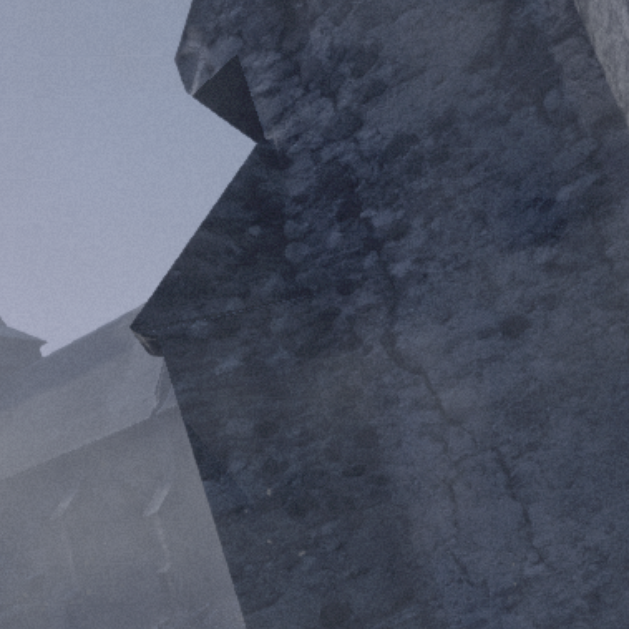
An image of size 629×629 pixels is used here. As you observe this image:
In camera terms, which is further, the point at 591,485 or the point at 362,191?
the point at 362,191

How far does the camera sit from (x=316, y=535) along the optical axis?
3.63 metres

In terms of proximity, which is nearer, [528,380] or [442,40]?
[528,380]

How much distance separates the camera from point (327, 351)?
4.11 meters

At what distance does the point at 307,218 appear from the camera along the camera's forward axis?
4.37 m

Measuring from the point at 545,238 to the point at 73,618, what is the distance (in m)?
21.0

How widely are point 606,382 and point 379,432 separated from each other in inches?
63.9

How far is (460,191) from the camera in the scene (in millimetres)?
3819

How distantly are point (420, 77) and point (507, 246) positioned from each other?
4.69ft

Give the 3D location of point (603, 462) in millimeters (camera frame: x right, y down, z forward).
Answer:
(1862, 945, 3096)

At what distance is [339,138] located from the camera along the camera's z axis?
4.33m

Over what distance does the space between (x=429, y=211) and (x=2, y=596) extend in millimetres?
16534

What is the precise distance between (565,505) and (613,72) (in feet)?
8.90

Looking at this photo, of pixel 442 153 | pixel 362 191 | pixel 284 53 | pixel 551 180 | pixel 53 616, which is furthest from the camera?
pixel 53 616

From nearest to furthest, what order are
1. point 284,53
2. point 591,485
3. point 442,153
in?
point 591,485, point 442,153, point 284,53

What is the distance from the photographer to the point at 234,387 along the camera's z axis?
12.9 feet

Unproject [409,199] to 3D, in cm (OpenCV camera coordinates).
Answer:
(72, -82, 399)

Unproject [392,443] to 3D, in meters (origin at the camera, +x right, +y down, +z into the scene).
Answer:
(0.59, 0.96, 3.80)

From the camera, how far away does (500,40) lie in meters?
3.83

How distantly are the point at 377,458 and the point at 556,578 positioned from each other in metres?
1.49

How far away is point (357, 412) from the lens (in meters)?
3.96

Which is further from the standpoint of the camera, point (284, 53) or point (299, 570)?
point (284, 53)

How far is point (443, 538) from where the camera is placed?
352 cm
